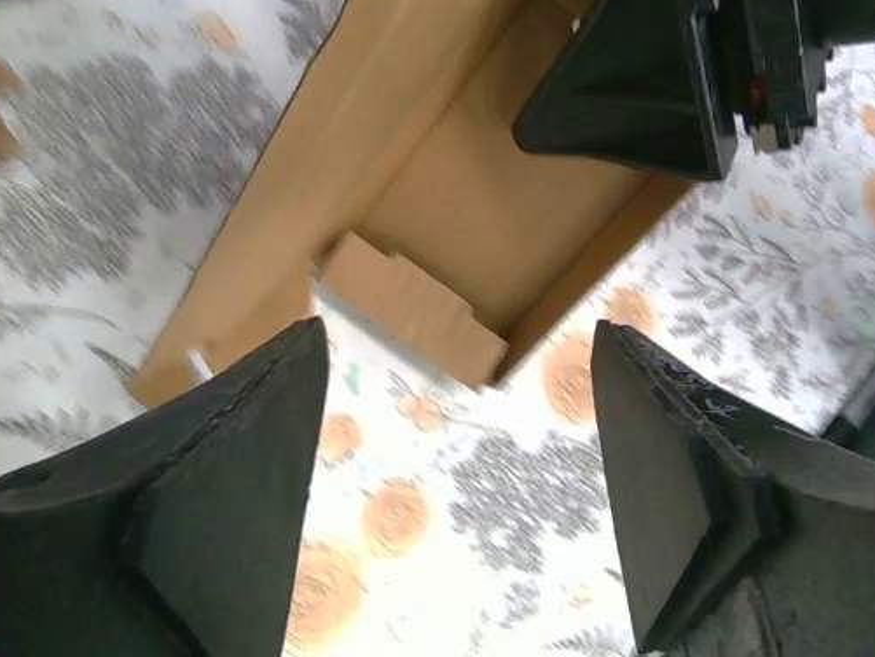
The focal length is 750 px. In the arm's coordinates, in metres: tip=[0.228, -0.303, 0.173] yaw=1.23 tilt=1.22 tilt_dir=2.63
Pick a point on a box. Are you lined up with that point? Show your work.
Box: at (460, 233)
Spot straight below the gripper: (290, 410)
Error right in the image ≈ 0.053 m
Error up in the image ≈ 0.068 m
Image right, in the arm's axes = (cos(yaw), sin(yaw)) = (cos(1.23), sin(1.23)) = (0.334, 0.942)
Image up, in the arm's axes = (-sin(yaw), cos(yaw)) = (-0.942, 0.334)
Move = error right × image right + error up × image up = 0.053 × (0.334, 0.942) + 0.068 × (-0.942, 0.334) = (-0.046, 0.073) m
New position = tip + move = (0.228, -0.303) + (-0.046, 0.073) = (0.182, -0.230) m
Distance to move = √((-0.046)² + 0.073²) = 0.086 m
Lined up (within 0.02 m)? 0.086 ≥ 0.02, so no
